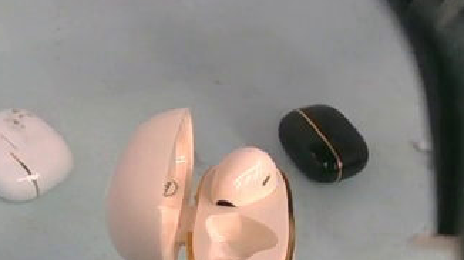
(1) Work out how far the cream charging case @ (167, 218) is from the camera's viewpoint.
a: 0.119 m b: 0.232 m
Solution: a
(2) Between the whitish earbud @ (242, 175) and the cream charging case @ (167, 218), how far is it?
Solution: 0.027 m
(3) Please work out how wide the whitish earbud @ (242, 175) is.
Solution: 0.015 m
